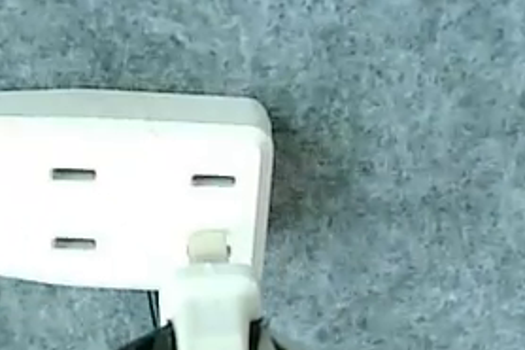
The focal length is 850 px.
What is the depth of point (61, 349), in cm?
18.7
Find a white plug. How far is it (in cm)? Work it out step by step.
Location: (80, 188)
Edges: (92, 287), (102, 90)
Size in pixels = sqrt((102 - 92)^2 + (287 - 90)^2) = 197 px
Actual size ≈ 3.7 cm
Depth = focal length * actual size / size in pixels = 850 * 3.7 / 197 = 16.0 cm
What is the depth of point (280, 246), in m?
0.174
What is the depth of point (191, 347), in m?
0.133
